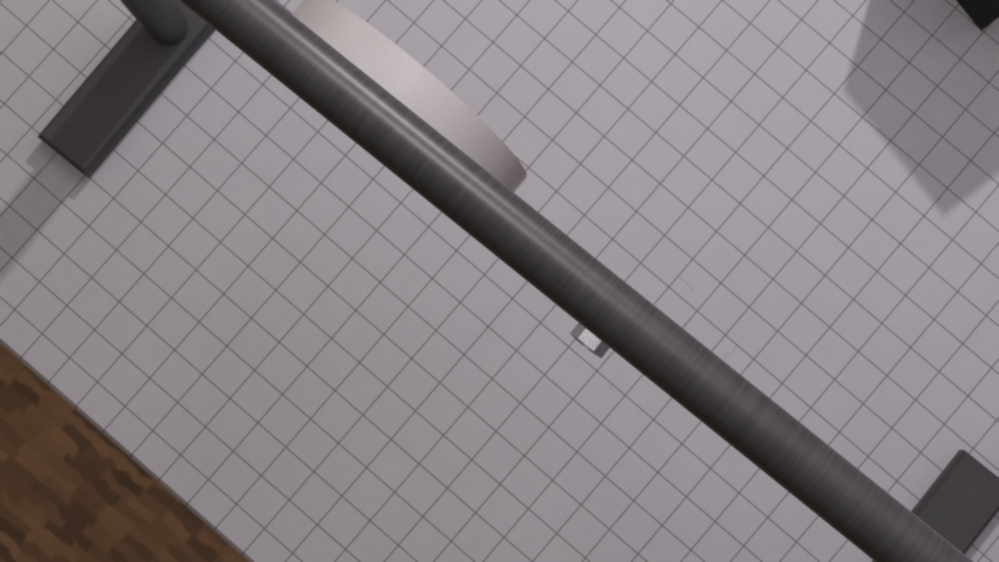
which nearer the spot at pixel x=298, y=474 or the nut at x=589, y=340 ... The nut at x=589, y=340.
which nearer the spot at pixel x=808, y=494 or the spot at pixel x=105, y=316 ... The spot at pixel x=808, y=494.
which nearer the spot at pixel x=363, y=26 or the spot at pixel x=777, y=491 ... The spot at pixel x=363, y=26.
